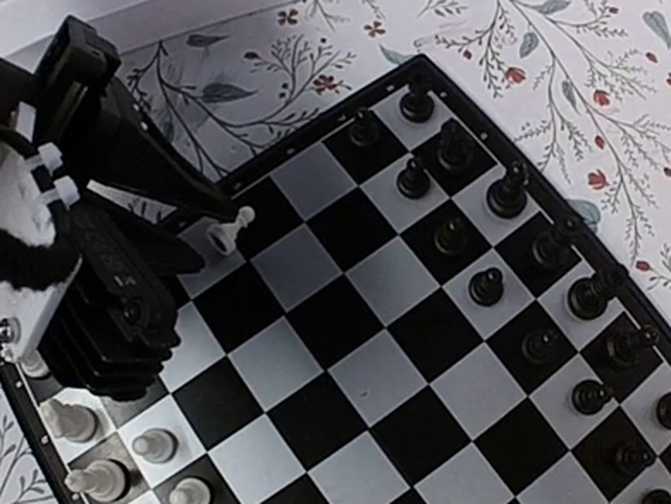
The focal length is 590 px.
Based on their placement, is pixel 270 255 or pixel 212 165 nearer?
pixel 270 255

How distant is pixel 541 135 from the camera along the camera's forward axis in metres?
0.30

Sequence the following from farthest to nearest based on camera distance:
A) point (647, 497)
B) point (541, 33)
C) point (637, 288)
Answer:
point (541, 33)
point (637, 288)
point (647, 497)

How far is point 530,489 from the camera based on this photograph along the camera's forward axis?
22.9 cm

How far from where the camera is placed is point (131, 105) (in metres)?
0.20

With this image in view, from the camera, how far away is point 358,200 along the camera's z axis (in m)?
0.28

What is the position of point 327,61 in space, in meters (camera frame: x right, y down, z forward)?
(-0.004, -0.111, 0.328)

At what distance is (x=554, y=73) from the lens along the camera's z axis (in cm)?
31.7

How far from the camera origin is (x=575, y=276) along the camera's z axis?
0.849 feet

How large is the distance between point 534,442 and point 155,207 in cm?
22.1

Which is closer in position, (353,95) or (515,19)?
(353,95)

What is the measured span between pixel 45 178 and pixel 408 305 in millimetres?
168

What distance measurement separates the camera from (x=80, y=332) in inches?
5.14

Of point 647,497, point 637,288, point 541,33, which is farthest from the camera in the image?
point 541,33

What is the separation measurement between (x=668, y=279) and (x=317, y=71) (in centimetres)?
22.5

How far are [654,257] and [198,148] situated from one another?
0.25 metres

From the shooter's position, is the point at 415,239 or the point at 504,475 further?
the point at 415,239

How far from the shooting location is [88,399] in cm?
25.3

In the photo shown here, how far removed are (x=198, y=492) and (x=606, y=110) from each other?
0.29m

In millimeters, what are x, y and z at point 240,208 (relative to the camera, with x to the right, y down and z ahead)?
(-45, -20, 272)

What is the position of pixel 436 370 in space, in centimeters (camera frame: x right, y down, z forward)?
(4.4, 5.1, 24.9)

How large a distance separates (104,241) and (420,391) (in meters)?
0.15

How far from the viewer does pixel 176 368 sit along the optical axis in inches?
10.08
